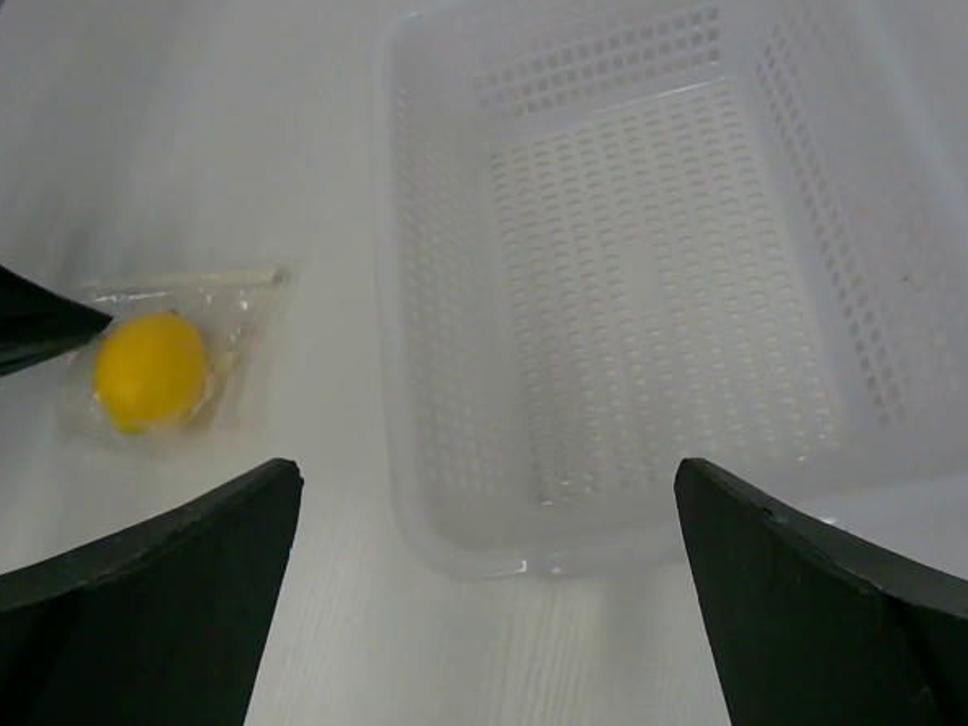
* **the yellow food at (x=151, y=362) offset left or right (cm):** left by 22
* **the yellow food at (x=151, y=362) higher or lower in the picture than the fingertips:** higher
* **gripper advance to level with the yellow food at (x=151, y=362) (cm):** 20
